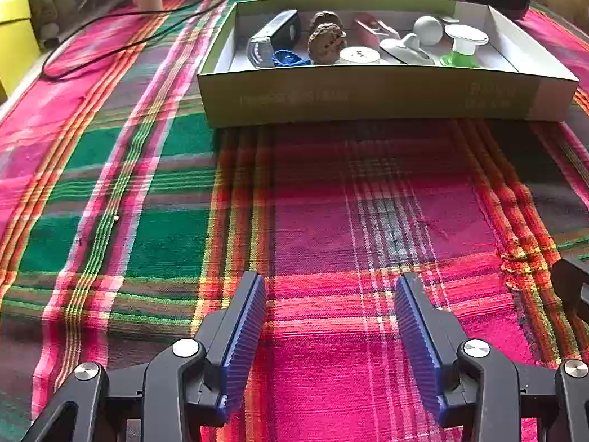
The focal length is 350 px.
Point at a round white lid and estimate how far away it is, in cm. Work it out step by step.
Location: (359, 54)
Endpoints: (339, 55), (380, 55)
Apparent span = 380 - 339 = 41 px
True span ≈ 2.7 cm
Distance from the camera = focal length * true span / apparent span = 350 * 2.7 / 41 = 23.0 cm
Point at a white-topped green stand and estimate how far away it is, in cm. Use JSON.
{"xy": [463, 46], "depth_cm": 22.8}
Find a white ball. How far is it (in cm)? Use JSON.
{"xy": [427, 30], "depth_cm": 26.3}
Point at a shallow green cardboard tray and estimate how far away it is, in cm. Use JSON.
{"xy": [375, 98], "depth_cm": 18.7}
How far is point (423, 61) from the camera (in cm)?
21.8
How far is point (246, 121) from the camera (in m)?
0.190
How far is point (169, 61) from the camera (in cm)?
26.4
